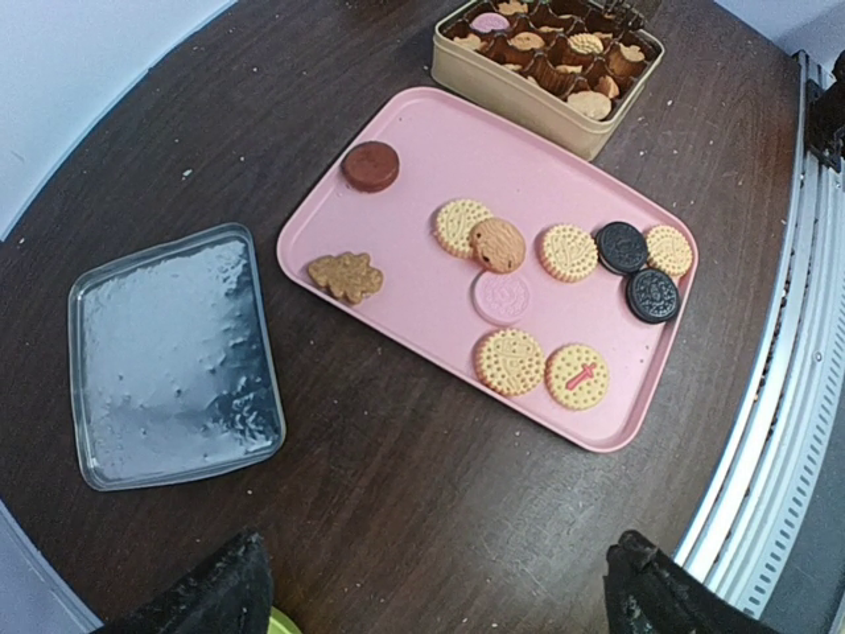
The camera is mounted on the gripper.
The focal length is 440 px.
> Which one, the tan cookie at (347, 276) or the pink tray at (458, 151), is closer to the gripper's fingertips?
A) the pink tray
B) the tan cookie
B
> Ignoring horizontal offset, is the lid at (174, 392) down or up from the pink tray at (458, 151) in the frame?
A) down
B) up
A
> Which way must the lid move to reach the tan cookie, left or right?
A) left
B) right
B
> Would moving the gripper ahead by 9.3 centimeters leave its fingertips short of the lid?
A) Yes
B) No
A
